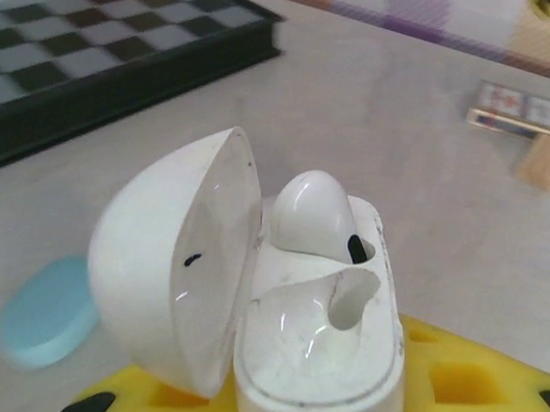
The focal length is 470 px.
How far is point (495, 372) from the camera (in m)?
0.064
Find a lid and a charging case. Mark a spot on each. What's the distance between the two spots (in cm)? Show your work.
Lid: pixel (174, 241), depth ≈ 5.1 cm
Charging case: pixel (198, 292), depth ≈ 5.5 cm
Offset in the image plane ≈ 0.7 cm
Depth offset = 5.5 - 5.1 = 0.4 cm
Total distance = √(offset in the image plane² + depth offset²) = √(0.7² + 0.4²) = 0.8 cm
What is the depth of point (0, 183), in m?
0.338
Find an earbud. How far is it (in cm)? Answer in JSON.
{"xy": [311, 220], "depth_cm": 7.1}
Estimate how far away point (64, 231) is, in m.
0.311
